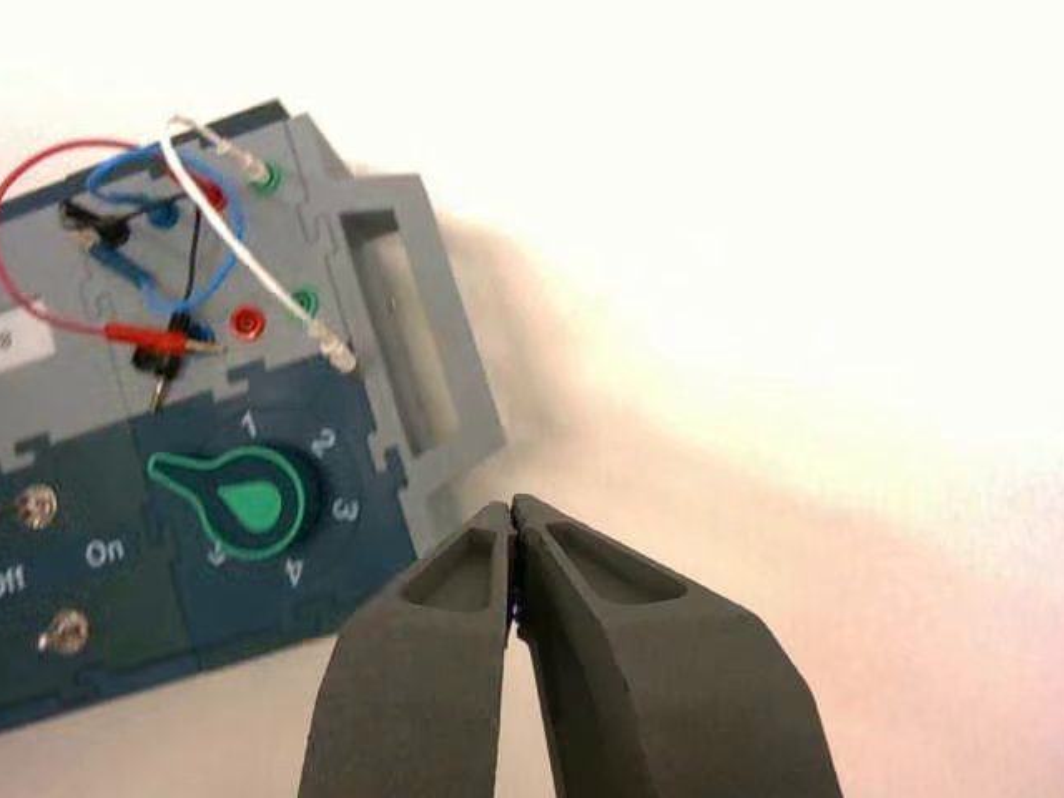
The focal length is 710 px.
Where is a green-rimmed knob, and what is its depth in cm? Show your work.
Location: (248, 489)
Opposite edges: (230, 450), (238, 558)
Size in the image = √((238 - 230)² + (558 - 450)²) = 108 px
Real size ≈ 4.1 cm
Depth = focal length × real size / size in the image = 710 × 4.1 / 108 = 27.0 cm
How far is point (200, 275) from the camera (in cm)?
29.6
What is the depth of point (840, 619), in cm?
33.9
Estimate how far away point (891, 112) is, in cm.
34.7
